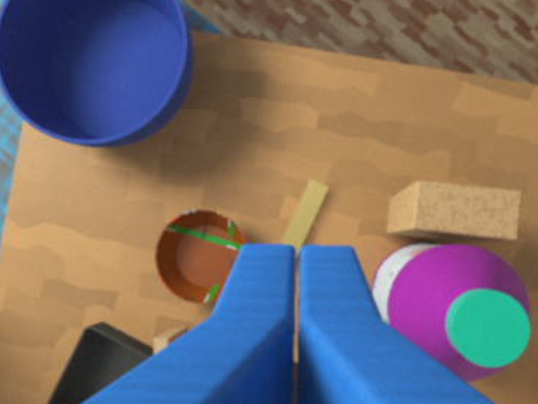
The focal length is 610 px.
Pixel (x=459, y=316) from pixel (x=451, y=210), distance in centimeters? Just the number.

7.1

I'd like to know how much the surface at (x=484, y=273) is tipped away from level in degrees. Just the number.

61

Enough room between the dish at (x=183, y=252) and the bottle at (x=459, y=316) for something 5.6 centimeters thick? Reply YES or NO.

YES

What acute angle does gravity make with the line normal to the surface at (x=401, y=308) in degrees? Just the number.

61

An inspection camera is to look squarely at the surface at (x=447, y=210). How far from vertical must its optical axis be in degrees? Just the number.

0

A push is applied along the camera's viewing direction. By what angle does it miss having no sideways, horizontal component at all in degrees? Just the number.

6

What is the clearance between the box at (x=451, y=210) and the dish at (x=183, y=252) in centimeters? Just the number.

9.4

